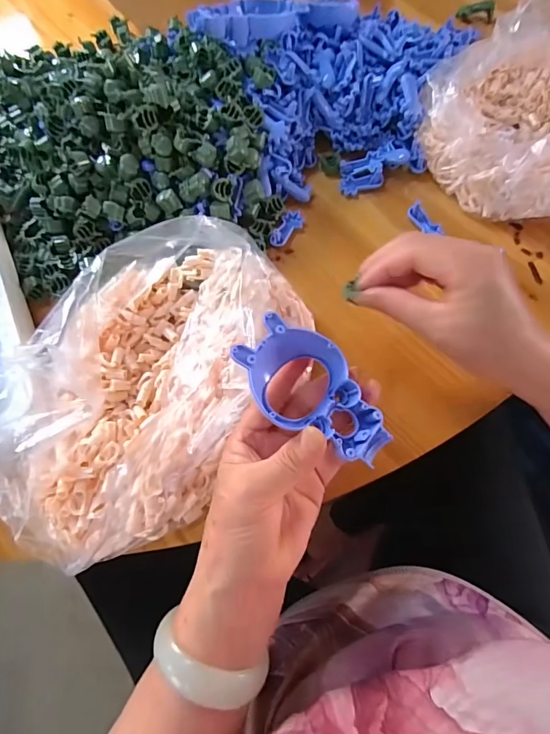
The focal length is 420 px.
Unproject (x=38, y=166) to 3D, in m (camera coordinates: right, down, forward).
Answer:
(-0.205, -0.175, 0.367)

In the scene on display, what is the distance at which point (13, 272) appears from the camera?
353 millimetres

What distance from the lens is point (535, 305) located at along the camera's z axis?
34.5 cm

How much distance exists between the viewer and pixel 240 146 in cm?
34.1

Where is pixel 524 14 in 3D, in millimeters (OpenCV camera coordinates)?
(202, -285, 336)

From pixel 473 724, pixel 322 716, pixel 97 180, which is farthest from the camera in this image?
pixel 97 180

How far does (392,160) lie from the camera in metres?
0.39

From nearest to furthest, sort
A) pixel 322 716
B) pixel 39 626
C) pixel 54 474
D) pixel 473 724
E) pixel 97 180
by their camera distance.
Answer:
pixel 473 724, pixel 322 716, pixel 54 474, pixel 97 180, pixel 39 626

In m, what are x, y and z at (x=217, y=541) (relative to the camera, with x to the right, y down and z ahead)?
(-0.032, 0.097, 0.234)

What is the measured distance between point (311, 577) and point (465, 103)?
2.698ft

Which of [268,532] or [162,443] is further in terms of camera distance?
[162,443]

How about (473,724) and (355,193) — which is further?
(355,193)

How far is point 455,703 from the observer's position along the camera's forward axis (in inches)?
8.42

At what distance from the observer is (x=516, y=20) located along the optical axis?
0.33m

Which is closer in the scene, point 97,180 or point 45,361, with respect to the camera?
point 45,361

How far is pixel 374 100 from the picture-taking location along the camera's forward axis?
0.38 metres

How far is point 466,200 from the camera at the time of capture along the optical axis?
36.9 cm

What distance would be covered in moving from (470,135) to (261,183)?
182 mm

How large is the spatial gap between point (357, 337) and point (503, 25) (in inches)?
10.73

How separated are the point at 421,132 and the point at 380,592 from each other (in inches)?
16.14

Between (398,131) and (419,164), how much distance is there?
0.130ft

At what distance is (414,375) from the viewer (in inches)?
12.64

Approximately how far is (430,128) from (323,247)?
0.465ft
